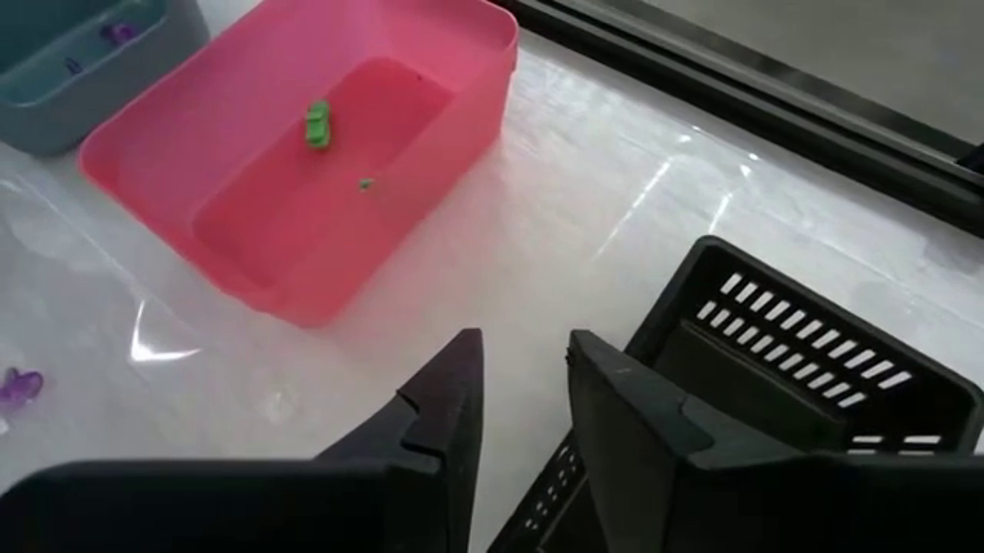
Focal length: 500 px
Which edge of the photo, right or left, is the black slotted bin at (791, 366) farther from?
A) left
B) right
A

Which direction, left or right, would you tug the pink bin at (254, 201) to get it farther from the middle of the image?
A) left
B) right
A

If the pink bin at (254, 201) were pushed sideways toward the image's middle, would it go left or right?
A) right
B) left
A

